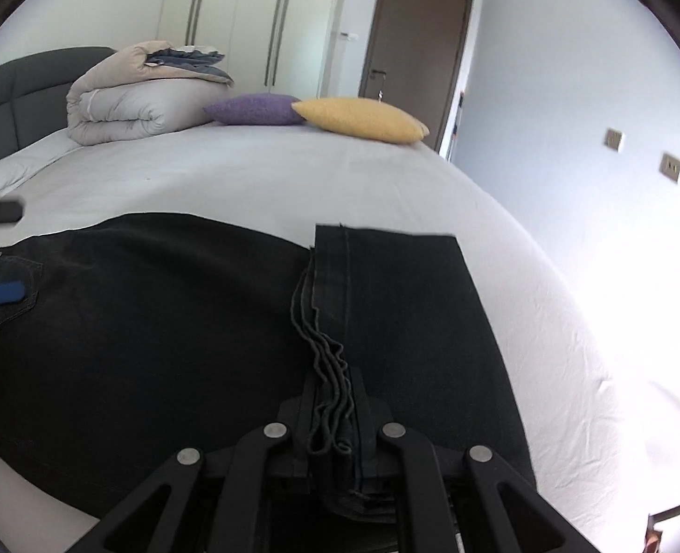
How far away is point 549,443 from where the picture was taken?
13.3cm

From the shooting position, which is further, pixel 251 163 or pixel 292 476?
pixel 251 163

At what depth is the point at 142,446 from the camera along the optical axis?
92mm

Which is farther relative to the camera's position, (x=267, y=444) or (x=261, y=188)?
(x=261, y=188)

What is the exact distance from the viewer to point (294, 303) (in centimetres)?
17.8

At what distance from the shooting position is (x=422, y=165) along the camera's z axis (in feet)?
2.18

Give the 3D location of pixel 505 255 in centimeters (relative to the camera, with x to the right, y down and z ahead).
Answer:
(21.9, -3.2, 33.7)

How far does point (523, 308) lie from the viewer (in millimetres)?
252

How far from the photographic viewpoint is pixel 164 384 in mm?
121

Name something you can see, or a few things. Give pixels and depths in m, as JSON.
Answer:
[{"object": "bed", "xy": [283, 178], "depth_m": 0.451}]

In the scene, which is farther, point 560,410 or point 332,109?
point 332,109

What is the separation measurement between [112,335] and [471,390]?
0.710 feet

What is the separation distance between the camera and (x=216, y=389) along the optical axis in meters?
0.12

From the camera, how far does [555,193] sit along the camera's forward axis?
4.016ft

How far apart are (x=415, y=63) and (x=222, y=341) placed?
3456 mm

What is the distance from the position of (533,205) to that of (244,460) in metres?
1.89

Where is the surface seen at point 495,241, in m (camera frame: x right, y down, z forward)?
(0.220, -0.054, 0.366)

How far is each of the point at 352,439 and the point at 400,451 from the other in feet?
0.05
